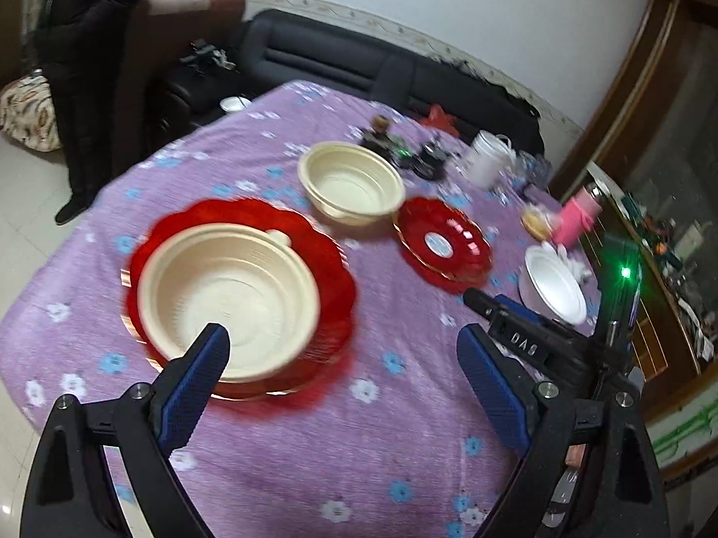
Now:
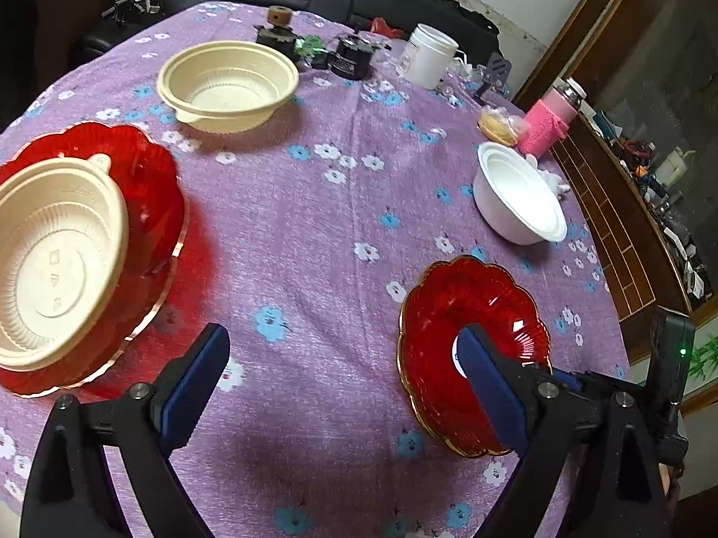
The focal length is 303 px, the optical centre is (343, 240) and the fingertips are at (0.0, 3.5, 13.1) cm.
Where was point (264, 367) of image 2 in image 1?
[390, 388]
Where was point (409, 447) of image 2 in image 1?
[471, 447]
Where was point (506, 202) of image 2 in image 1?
[542, 296]
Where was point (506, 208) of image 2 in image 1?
[542, 300]
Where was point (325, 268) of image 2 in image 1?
[423, 329]
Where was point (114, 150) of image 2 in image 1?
[287, 230]
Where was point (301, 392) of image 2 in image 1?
[412, 406]
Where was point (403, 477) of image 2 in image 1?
[468, 467]
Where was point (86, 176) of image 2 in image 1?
[271, 249]
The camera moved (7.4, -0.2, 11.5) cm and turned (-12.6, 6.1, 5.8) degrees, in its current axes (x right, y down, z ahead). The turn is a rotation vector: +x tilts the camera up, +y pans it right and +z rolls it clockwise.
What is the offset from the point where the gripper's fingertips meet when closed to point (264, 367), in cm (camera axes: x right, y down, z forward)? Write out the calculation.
In image 1: (390, 388)
Lens distortion: too large to triangulate
Depth by eye ≈ 16.9 cm
Right of the camera ≈ -4.8 cm
Down from the camera ≈ 7.7 cm
Offset = (right, down, depth) - fingertips = (-4.8, 7.7, 16.9) - (0.0, 3.5, 13.1) = (-4.8, 4.2, 3.8) cm
If I closed now, would that point be between the fingertips? no
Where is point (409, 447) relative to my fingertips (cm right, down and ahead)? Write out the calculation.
In image 1: (471, 447)
Lens distortion: too large to triangulate
Depth by eye ≈ 16.5 cm
Right of the camera ≈ 4.4 cm
Down from the camera ≈ 13.9 cm
Offset = (right, down, depth) - fingertips = (4.4, 13.9, 16.5) - (0.0, 3.5, 13.1) = (4.4, 10.4, 3.4) cm
If I closed now, would that point be between the fingertips? no
